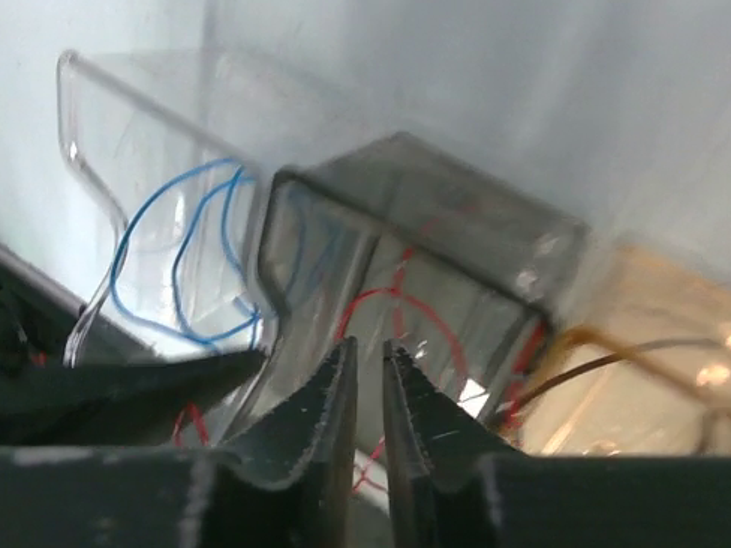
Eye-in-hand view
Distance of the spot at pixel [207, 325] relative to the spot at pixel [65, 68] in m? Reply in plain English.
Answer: A string stretched from the spot at pixel [65, 68] to the spot at pixel [207, 325] would measure 0.135 m.
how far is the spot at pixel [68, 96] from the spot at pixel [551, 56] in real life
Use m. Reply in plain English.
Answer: Measured in 3D, the distance from the spot at pixel [551, 56] to the spot at pixel [68, 96] is 0.221 m.
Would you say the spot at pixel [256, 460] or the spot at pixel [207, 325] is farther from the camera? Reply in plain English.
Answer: Comparing how far the spot at pixel [256, 460] and the spot at pixel [207, 325] are from the camera, the farther is the spot at pixel [207, 325].
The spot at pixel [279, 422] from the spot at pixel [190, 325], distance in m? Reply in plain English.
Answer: The estimated distance from the spot at pixel [190, 325] to the spot at pixel [279, 422] is 0.218 m.
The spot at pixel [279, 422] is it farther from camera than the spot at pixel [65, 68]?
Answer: no
